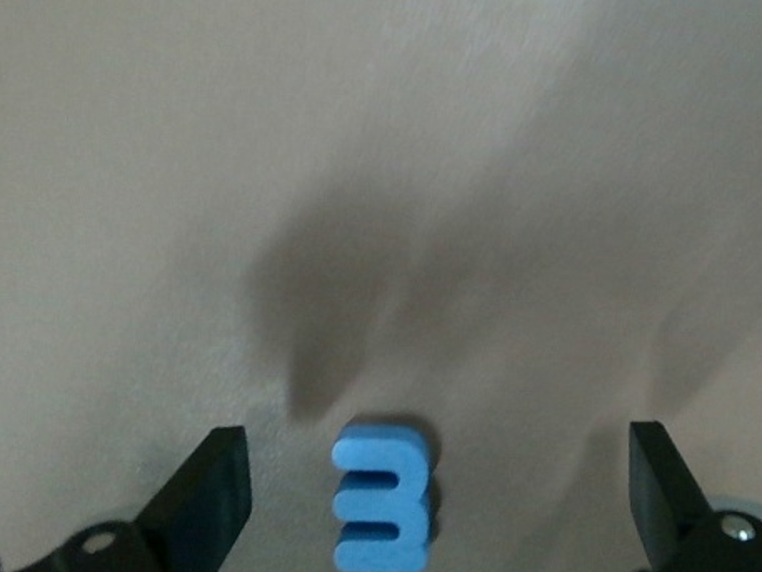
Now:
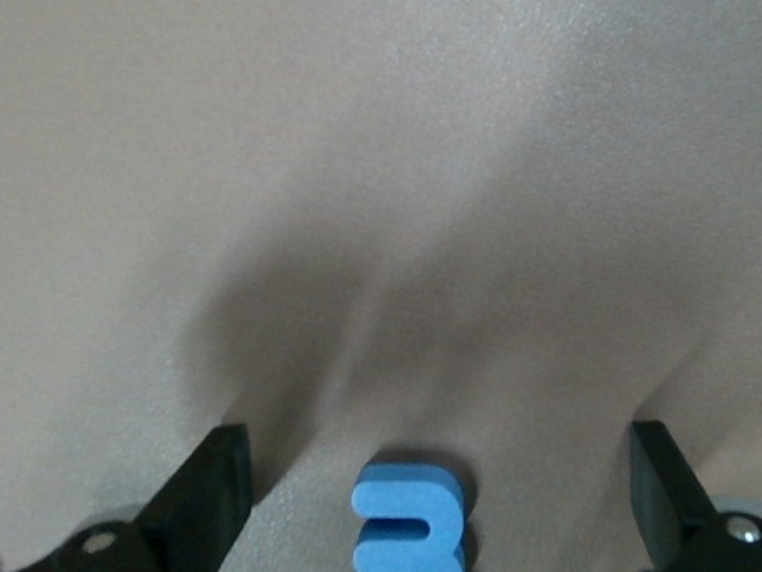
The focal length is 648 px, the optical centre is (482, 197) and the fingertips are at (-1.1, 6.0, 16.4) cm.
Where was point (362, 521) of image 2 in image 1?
[342, 473]
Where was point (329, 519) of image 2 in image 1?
[313, 472]
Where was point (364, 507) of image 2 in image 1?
[343, 461]
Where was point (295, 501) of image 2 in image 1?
[284, 456]
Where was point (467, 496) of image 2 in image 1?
[432, 452]
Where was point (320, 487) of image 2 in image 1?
[305, 445]
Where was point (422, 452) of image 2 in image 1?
[396, 416]
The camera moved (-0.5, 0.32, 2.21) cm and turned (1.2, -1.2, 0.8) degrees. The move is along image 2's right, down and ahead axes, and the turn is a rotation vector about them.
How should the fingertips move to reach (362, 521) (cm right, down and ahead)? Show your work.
Same point in image 1: (342, 473)
Lens distortion: small
With the camera's turn undone = (342, 473) rotated by (-1.2, 1.2, -0.8) degrees = (359, 490)
Parallax in y = 490 - 521 = -31 px
Pixels from centre = 490 - 197 = 293 px
Depth = (focal length · move down - pixels from centre · move ahead) / parallax = (648 · 0.32 - 293 · 2.21) / (-31) = (207.36 - 647.53) / (-31) = -440.17 / (-31) = 14.2 cm
Right of the camera = (x - centre x) · depth / focal length = (362 - 482) · 14.2 / 648 = -2.6 cm
Down from the camera = (y - centre y) · depth / focal length = (521 - 197) · 14.2 / 648 = 7.1 cm
Offset = (right, down, depth) - fingertips = (-2.6, 7.1, 14.2) - (-1.1, 6.0, 16.4) = (-1.5, 1.1, -2.2) cm
Between the fingers? yes
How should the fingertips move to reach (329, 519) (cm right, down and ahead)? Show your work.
Same point in image 1: (313, 472)
Lens distortion: small
With the camera's turn undone = (313, 472) rotated by (-1.2, 1.2, -0.8) degrees = (330, 489)
Parallax in y = 489 - 519 = -30 px
Pixels from centre = 489 - 197 = 292 px
Depth = (focal length · move down - pixels from centre · move ahead) / parallax = (648 · 0.32 - 292 · 2.21) / (-30) = (207.36 - 645.32) / (-30) = -437.96 / (-30) = 14.6 cm
Right of the camera = (x - centre x) · depth / focal length = (329 - 482) · 14.6 / 648 = -3.4 cm
Down from the camera = (y - centre y) · depth / focal length = (519 - 197) · 14.6 / 648 = 7.3 cm
Offset = (right, down, depth) - fingertips = (-3.4, 7.3, 14.6) - (-1.1, 6.0, 16.4) = (-2.3, 1.3, -1.8) cm
Between the fingers? maybe
